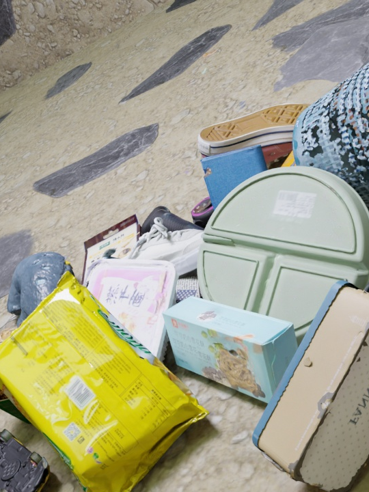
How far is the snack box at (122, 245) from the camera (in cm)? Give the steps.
Edge pixels: (136, 215), (82, 283)
Real size ~ 14.5 cm
Apparent size = sqrt((136 - 82)**2 + (283 - 215)**2) = 87 px
Focal length ~ 630 px
Depth = focal length * real size / apparent size = 630 * 14.5 / 87 = 105.0 cm
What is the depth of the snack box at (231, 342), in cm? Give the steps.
Edge pixels: (163, 313), (288, 365)
Real size ~ 15.1 cm
Apparent size = sqrt((288 - 163)**2 + (365 - 313)**2) = 135 px
Depth = focal length * real size / apparent size = 630 * 15.1 / 135 = 70.5 cm
